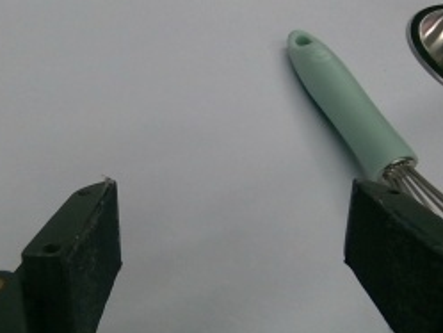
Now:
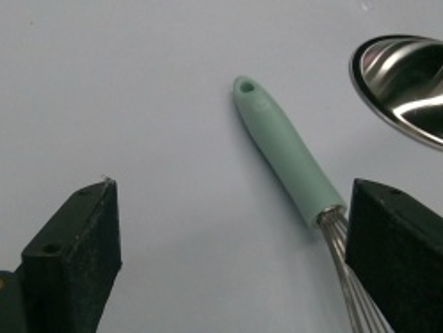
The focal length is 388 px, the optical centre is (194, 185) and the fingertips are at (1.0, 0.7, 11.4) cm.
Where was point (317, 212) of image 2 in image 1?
[384, 164]
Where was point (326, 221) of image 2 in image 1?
[396, 173]
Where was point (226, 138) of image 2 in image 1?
[279, 92]
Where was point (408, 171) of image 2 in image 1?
out of view
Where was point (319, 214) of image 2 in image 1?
[387, 166]
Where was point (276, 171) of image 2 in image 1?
[335, 125]
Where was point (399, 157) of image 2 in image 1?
out of view
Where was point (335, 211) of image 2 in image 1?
[405, 163]
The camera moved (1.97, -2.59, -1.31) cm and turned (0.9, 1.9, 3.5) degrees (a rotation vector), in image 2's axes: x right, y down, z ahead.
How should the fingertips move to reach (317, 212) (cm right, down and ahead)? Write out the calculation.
In image 1: (384, 164)
Lens distortion: small
Corrected for the turn = (384, 164) rotated by (-0.9, -1.9, -3.5) degrees = (367, 159)
Disparity in y = 159 - 212 = -53 px
Pixels from centre = 159 - 185 = -26 px
Depth = (focal length × move down - pixels from centre × move ahead) / disparity = (388 × (-2.59) - (-26) × (-1.31)) / (-53) = (-1004.92 - 34.06) / (-53) = -1038.98 / (-53) = 19.6 cm
Right of the camera = (x - centre x) × depth / focal length = (317 - 194) × 19.6 / 388 = 6.2 cm
Down from the camera = (y - centre y) × depth / focal length = (212 - 185) × 19.6 / 388 = 1.4 cm
From the fingertips = (right, down, depth) - fingertips = (6.2, 1.4, 19.6) - (1.0, 0.7, 11.4) = (5.2, 0.7, 8.2) cm
If I closed now, would that point be between the fingertips? no
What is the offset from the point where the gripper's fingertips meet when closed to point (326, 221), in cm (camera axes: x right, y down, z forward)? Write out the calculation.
In image 1: (396, 173)
Lens distortion: small
Corrected for the turn = (396, 173) rotated by (-0.9, -1.9, -3.5) degrees = (379, 168)
Disparity in x = 379 - 326 = 53 px
Pixels from centre = 379 - 194 = 185 px
Depth = (focal length × move right - pixels from centre × move ahead) / disparity = (388 × 1.97 - 185 × (-1.31)) / 53 = (764.36 - (-242.35)) / 53 = 1006.71 / 53 = 19.0 cm
Right of the camera = (x - centre x) × depth / focal length = (326 - 194) × 19.0 / 388 = 6.5 cm
Down from the camera = (y - centre y) × depth / focal length = (221 - 185) × 19.0 / 388 = 1.8 cm
From the fingertips = (right, down, depth) - fingertips = (6.5, 1.8, 19.0) - (1.0, 0.7, 11.4) = (5.5, 1.1, 7.6) cm
If I closed now, would that point be between the fingertips? no
